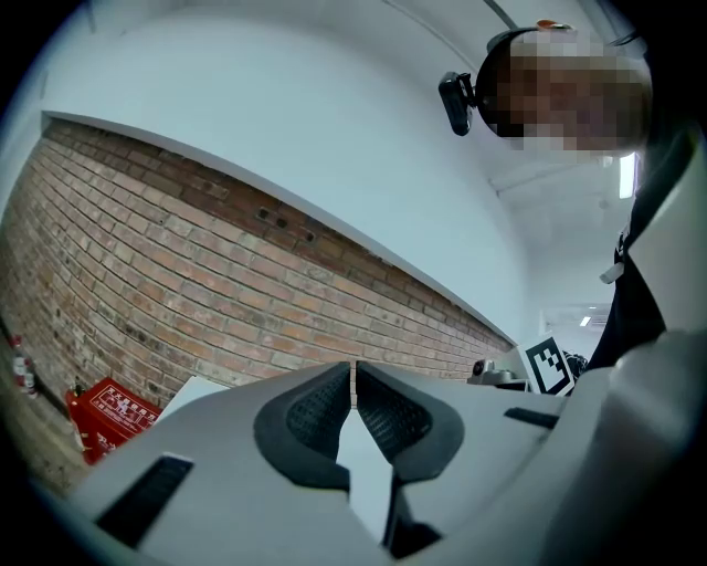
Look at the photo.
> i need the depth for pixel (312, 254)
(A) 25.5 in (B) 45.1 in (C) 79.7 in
(A) 25.5 in
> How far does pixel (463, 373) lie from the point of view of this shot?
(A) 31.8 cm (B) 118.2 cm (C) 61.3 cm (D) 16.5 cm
(B) 118.2 cm
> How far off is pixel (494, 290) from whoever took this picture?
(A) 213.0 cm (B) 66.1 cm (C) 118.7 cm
(C) 118.7 cm
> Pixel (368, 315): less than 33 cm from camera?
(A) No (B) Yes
(A) No
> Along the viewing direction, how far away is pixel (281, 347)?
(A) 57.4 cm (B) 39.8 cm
(A) 57.4 cm
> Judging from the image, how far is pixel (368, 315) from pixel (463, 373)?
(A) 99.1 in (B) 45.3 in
(B) 45.3 in
